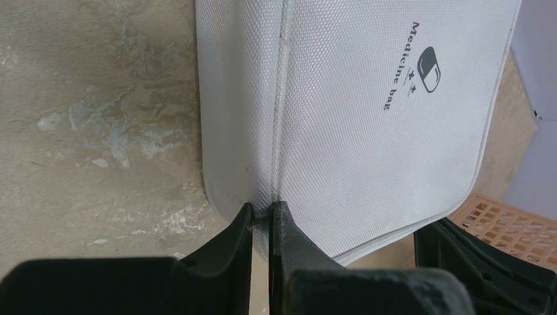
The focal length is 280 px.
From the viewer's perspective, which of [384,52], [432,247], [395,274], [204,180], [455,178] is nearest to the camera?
[395,274]

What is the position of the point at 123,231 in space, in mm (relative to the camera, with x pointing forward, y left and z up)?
(186, 106, -47)

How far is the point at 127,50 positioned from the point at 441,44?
0.630 feet

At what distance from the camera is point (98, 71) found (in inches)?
6.03

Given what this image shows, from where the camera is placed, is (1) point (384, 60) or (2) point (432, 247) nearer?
(1) point (384, 60)

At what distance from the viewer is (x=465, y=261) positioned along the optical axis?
0.255 meters

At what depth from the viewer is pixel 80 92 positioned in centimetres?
15.1

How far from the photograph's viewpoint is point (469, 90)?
216mm

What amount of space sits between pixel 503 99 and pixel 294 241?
24.22 inches

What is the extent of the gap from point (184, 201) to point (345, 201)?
115 mm

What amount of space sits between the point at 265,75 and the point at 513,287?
10.72 inches

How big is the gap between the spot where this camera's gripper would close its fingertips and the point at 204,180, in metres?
0.077

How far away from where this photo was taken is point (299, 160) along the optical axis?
0.145 m

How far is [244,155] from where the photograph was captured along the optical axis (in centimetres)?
13.7

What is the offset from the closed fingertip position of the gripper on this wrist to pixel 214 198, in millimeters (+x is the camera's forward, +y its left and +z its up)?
(46, 39, -1)

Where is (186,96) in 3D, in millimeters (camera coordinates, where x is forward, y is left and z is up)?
(184, 63, 42)

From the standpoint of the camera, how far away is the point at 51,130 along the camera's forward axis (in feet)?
0.487

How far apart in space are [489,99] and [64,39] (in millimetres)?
298

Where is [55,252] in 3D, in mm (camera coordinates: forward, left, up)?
(167, 136, -55)

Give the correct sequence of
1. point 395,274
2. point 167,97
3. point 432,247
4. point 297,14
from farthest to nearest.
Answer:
point 432,247, point 167,97, point 297,14, point 395,274

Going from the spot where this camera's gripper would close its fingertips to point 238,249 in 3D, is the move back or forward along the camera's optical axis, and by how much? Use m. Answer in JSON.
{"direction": "back", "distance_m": 0.063}

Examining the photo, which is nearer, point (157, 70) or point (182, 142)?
point (157, 70)

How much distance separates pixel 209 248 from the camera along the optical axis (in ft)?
0.282

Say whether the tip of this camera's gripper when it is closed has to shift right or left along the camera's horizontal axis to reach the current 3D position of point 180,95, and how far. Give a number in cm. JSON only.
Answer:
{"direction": "left", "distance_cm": 5.9}

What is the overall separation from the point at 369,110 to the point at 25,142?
18.5 centimetres

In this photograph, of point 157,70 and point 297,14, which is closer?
point 297,14

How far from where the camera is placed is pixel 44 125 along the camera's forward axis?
0.146 metres
